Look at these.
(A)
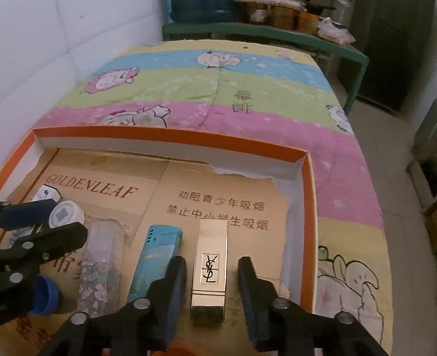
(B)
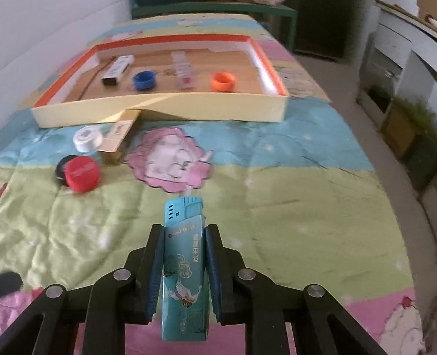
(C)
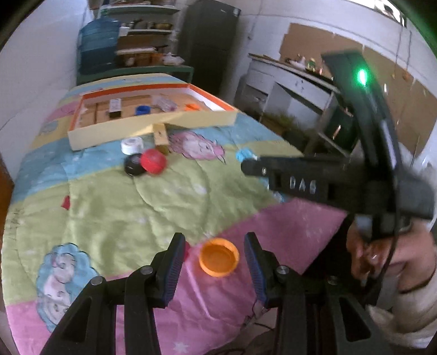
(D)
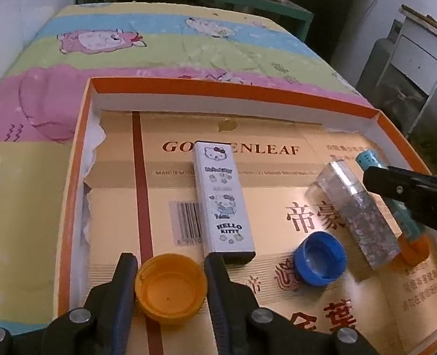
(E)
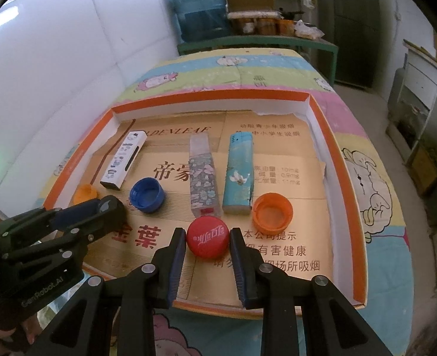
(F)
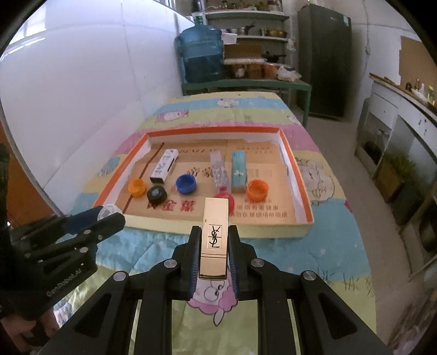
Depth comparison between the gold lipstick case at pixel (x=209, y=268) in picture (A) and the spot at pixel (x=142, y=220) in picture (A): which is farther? spot at pixel (x=142, y=220) in picture (A)
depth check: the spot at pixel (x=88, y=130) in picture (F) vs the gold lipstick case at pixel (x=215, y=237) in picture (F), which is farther spot at pixel (x=88, y=130) in picture (F)
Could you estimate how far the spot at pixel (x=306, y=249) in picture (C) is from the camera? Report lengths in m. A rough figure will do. 0.15
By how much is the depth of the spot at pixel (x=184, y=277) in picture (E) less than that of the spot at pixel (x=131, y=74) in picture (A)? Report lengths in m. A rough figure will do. 0.22
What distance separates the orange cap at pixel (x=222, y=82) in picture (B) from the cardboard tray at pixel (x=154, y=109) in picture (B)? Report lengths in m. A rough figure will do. 0.11
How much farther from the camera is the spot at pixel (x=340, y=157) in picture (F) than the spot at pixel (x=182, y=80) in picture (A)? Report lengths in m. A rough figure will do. 0.80
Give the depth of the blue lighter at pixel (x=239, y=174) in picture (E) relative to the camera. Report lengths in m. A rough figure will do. 0.15
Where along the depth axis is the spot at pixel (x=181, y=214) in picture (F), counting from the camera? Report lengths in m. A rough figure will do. 0.22
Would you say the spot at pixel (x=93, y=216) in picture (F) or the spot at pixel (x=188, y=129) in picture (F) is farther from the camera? spot at pixel (x=188, y=129) in picture (F)
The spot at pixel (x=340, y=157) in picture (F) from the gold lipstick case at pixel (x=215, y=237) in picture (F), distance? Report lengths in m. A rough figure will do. 1.46
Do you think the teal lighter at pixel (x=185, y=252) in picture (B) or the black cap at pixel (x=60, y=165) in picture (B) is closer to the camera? teal lighter
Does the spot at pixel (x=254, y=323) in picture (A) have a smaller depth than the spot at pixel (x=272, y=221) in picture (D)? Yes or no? Yes
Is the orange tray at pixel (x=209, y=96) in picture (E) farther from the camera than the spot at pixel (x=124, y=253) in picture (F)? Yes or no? Yes
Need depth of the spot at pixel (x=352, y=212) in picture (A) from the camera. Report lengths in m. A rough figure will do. 0.16
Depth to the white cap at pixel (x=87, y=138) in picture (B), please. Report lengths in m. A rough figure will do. 0.19
